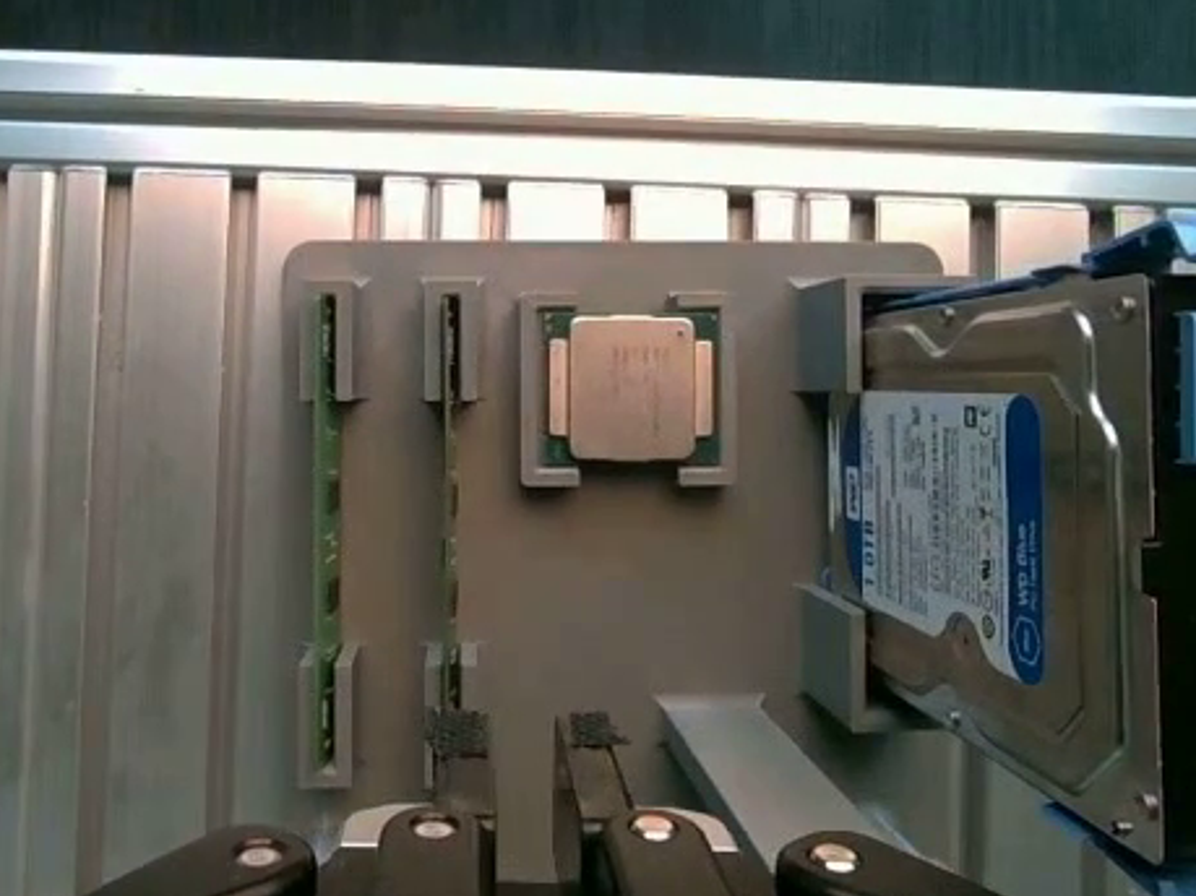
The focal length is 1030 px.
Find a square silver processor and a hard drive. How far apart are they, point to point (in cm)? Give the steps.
Square silver processor: pixel (629, 363), depth ≈ 30.6 cm
Hard drive: pixel (1053, 576), depth ≈ 19.8 cm
Difference across the image ≈ 7.8 cm
Depth difference = 30.6 − 19.8 = 10.8 cm
Distance = √(difference across the image² + depth difference²) = √(7.8² + 10.8²) = 13.3 cm
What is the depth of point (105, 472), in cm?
32.3
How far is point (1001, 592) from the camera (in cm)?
21.7
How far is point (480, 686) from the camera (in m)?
0.314
